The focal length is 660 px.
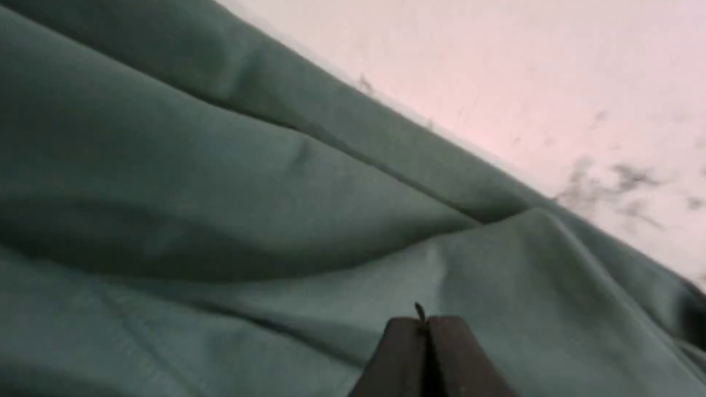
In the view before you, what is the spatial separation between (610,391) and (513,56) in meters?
0.092

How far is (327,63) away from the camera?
7.16 inches

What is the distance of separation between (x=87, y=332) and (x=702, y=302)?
16.5cm

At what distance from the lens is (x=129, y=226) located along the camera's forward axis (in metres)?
0.187

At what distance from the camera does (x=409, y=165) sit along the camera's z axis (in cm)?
17.1

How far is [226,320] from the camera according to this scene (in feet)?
0.602

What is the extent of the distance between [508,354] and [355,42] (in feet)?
0.309

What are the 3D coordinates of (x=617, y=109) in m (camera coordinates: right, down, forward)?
(0.069, -0.024, 0.169)

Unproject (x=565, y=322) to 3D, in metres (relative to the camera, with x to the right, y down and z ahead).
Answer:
(0.056, 0.033, 0.170)

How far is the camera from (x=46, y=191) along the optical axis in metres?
0.188

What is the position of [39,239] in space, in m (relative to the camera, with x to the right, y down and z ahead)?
(-0.087, 0.011, 0.192)

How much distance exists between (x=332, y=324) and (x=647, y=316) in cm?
8.3

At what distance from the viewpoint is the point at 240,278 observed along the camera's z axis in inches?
7.31

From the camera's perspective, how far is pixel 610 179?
16.9cm

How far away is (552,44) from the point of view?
172 mm

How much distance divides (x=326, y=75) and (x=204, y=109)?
0.111 ft

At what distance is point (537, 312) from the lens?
171 mm

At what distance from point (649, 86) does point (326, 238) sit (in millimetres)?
94
